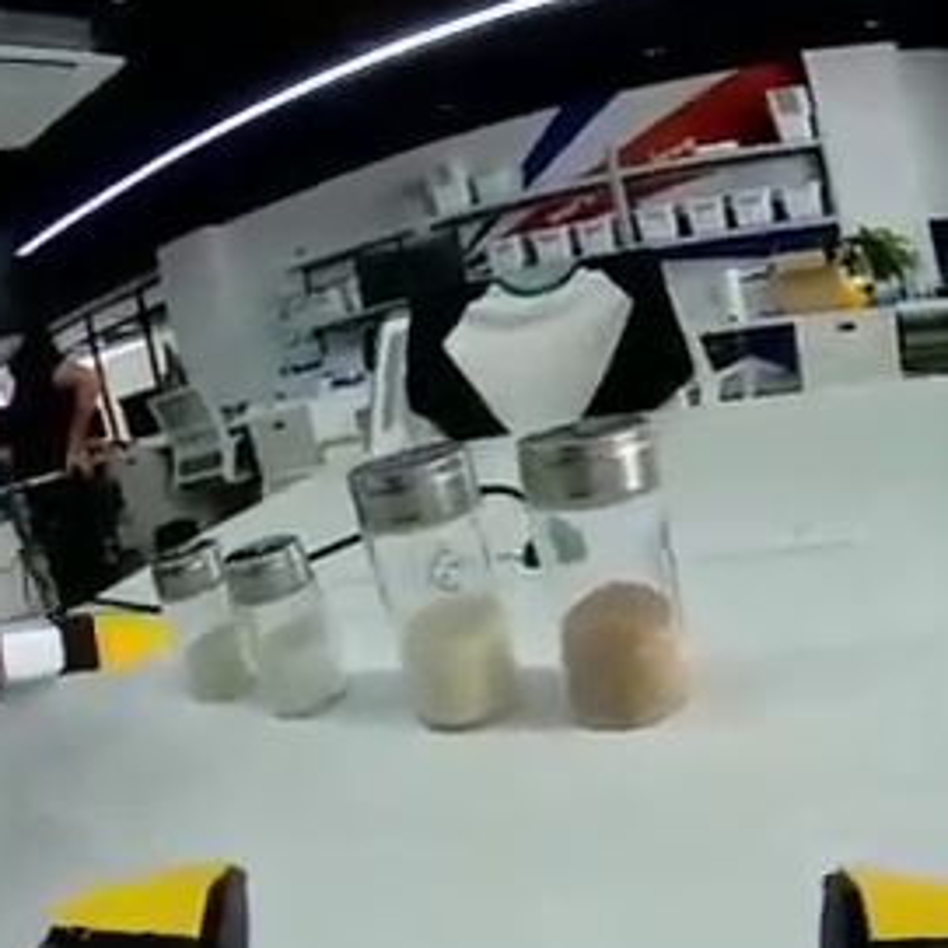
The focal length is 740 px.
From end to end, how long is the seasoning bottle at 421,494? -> I'd put the seasoning bottle at 421,494 at 128 millimetres.
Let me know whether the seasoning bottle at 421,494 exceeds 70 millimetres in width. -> nope
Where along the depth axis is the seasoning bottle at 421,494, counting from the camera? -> Depth: 303 millimetres.
